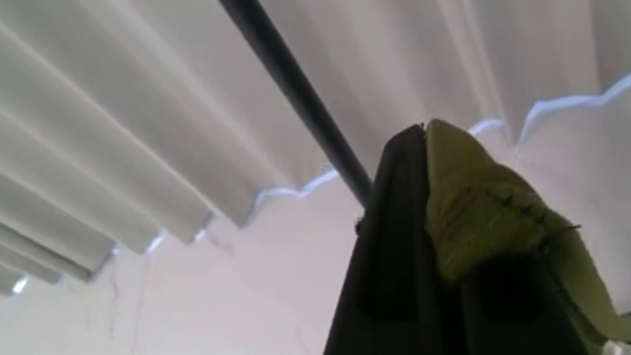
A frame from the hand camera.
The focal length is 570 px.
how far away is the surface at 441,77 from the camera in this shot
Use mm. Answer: Its depth is about 1302 mm.
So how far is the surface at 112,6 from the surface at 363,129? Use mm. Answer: Looks like 630 mm.
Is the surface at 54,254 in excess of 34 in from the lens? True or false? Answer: True.
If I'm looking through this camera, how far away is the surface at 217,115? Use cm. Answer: 136.3 cm or so.
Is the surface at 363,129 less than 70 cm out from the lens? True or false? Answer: False.
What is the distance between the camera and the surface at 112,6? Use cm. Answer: 109.7 cm.
